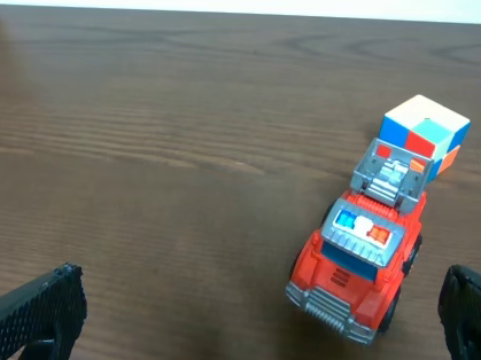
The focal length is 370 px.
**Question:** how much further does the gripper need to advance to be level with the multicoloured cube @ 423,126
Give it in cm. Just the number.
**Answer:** 20.3

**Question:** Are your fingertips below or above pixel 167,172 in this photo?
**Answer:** below

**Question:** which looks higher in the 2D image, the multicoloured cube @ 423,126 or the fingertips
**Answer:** the multicoloured cube @ 423,126

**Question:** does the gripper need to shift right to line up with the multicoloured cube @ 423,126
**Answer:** yes

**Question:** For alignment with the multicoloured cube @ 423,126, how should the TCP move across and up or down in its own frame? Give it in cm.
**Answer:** 13.2 to the right / 3.7 down

